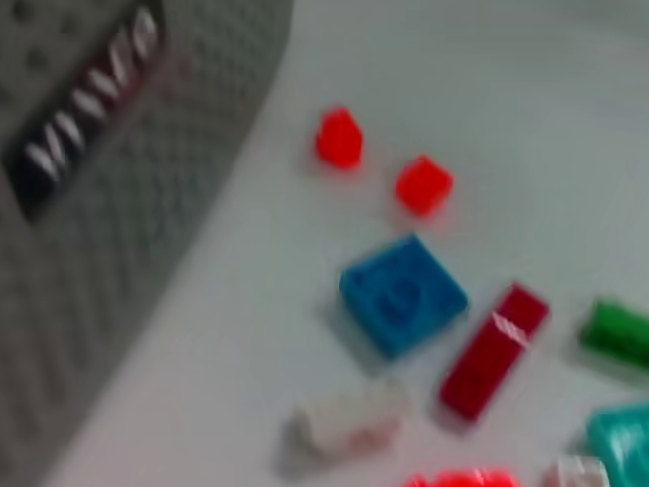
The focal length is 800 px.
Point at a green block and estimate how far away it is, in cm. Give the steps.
Pixel: (647, 342)
Endpoints: (627, 361), (644, 315)
Size in pixels = sqrt((644 - 627)^2 + (361 - 315)^2) = 49 px
Real size ≈ 1.7 cm
Distance from the camera = focal length * real size / size in pixels = 800 * 1.7 / 49 = 27.8 cm
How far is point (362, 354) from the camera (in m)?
0.258
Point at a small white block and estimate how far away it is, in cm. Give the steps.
Pixel: (358, 422)
Endpoints: (306, 440), (408, 404)
Size in pixels = sqrt((408 - 306)^2 + (440 - 404)^2) = 108 px
Real size ≈ 3.1 cm
Distance from the camera = focal length * real size / size in pixels = 800 * 3.1 / 108 = 23.0 cm
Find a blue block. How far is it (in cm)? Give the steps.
Pixel: (399, 293)
Endpoints: (360, 323), (442, 266)
Size in pixels = sqrt((442 - 360)^2 + (323 - 266)^2) = 100 px
Real size ≈ 3.4 cm
Distance from the camera = focal length * real size / size in pixels = 800 * 3.4 / 100 = 27.2 cm
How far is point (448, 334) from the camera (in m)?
0.268
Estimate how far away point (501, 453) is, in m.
0.245
